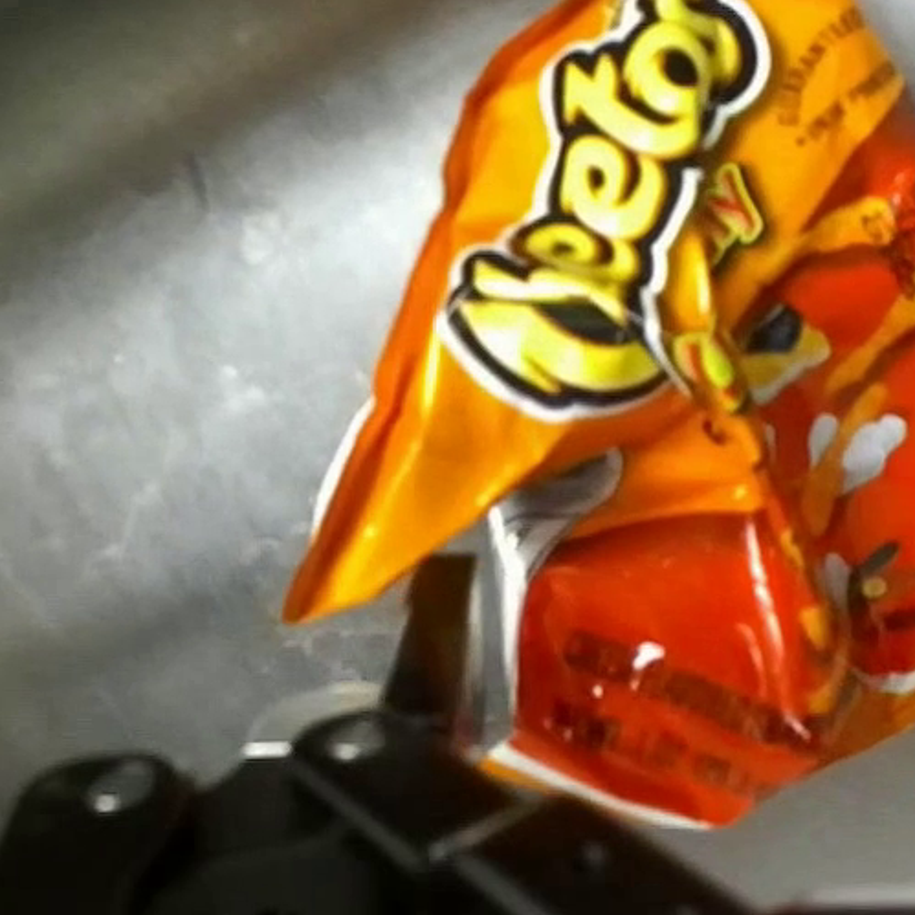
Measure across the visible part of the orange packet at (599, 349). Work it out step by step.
Real span: about 10.5 cm
Opposite edges: (458, 125), (854, 753)
Span in pixels = sqrt((854 - 458)^2 + (753 - 125)^2) = 742 px
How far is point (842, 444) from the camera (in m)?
0.18
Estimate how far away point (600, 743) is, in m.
0.17
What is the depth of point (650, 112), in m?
0.16
